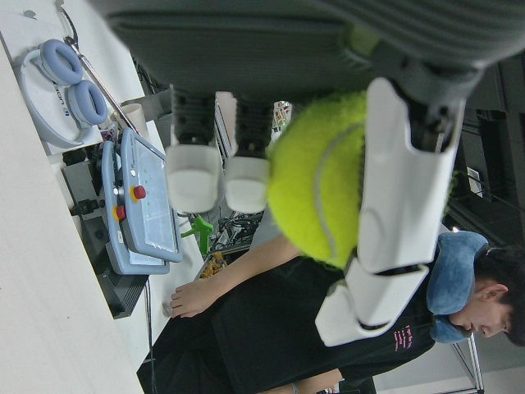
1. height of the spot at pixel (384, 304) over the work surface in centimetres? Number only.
45.3
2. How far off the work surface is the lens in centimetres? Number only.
44.5
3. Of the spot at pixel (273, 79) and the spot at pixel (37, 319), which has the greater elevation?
spot at pixel (273, 79)
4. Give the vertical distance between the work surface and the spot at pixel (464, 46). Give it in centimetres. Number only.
47.2
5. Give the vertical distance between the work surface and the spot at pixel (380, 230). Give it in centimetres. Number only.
45.5
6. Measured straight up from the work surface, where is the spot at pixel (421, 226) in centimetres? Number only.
46.4
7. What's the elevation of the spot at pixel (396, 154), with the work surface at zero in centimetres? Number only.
46.1
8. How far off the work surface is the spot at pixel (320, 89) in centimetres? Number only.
45.1
